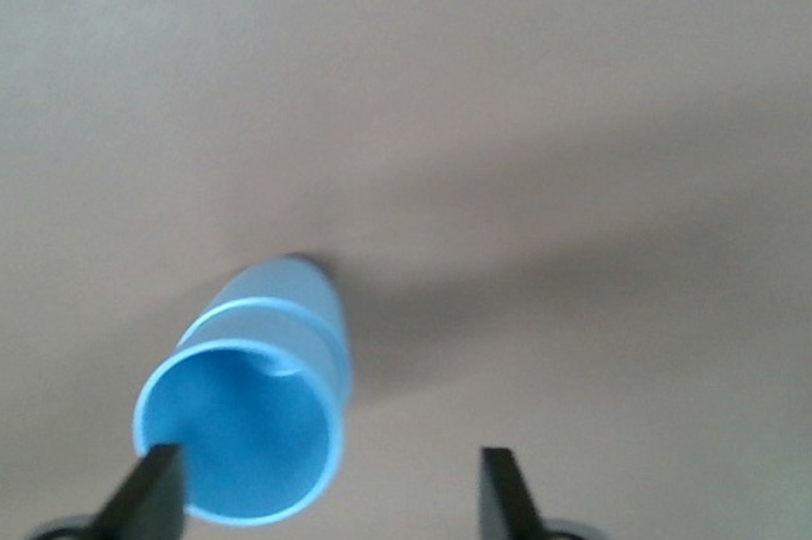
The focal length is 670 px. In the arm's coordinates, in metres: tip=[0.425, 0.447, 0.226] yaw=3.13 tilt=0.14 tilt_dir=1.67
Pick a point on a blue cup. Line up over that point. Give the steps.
Blue cup: pixel (251, 387)
Where the gripper would land: (351, 237)
Offset right in the picture ≈ -0.053 m
Offset up in the picture ≈ -0.067 m
Picture right, in the arm's axes = (cos(yaw), sin(yaw)) = (cos(3.13), sin(3.13)) = (-1.000, 0.012)
Picture up, in the arm's axes = (-sin(yaw), cos(yaw)) = (-0.012, -1.000)
Move = offset right × picture right + offset up × picture up = -0.053 × (-1.000, 0.012) + (-0.067) × (-0.012, -1.000) = (0.054, 0.066) m
Target = tip + move = (0.425, 0.447) + (0.054, 0.066) = (0.479, 0.513) m
Distance to move = √(0.054² + 0.066²) = 0.085 m
Already lined up (within 0.02 m)? 0.085 ≥ 0.02, so no
